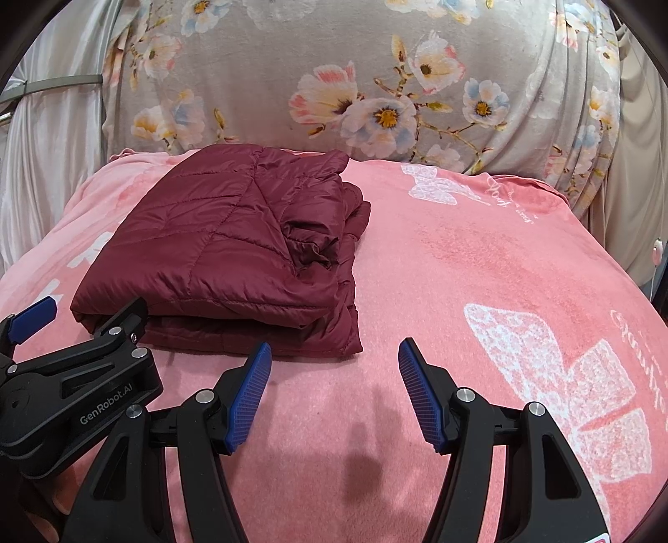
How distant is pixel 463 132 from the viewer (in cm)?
59.5

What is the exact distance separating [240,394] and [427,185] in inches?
23.97

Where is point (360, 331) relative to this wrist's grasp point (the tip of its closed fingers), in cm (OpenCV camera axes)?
(1.7, 0.3, 6.8)

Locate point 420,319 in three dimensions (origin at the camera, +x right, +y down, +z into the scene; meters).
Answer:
(0.071, 0.033, 0.209)

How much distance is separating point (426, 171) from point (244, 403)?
710mm

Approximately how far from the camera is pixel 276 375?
0.530ft

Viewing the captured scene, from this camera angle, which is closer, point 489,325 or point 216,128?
point 489,325

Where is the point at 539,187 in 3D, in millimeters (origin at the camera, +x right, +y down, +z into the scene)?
(638, -292, 586)

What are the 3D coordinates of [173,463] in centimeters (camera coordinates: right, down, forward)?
(-9.5, 10.7, 10.0)

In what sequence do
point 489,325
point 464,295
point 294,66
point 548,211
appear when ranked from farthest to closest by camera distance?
point 548,211 → point 294,66 → point 464,295 → point 489,325

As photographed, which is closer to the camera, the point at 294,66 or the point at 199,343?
the point at 199,343

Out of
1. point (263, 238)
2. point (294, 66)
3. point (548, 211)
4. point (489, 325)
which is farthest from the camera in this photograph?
point (548, 211)

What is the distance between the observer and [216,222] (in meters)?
0.181

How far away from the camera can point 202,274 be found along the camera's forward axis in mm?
140

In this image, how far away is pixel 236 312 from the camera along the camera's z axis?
0.140m

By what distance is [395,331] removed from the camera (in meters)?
0.198

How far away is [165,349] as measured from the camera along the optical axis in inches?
6.48

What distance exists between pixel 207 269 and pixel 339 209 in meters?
0.113

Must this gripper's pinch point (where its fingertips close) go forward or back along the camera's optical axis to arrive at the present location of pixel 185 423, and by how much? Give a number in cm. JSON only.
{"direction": "back", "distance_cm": 7.2}

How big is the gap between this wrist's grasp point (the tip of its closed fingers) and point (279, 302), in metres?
0.041

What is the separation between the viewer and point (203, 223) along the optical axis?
0.590 feet

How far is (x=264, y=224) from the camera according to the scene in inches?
7.37

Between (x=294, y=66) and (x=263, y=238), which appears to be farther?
(x=294, y=66)

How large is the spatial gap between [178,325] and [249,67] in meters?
0.668

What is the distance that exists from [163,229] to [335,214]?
14.4 cm

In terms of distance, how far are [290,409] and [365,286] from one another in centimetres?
13.7

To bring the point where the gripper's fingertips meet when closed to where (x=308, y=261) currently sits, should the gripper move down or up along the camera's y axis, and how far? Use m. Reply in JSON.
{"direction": "up", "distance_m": 0.050}
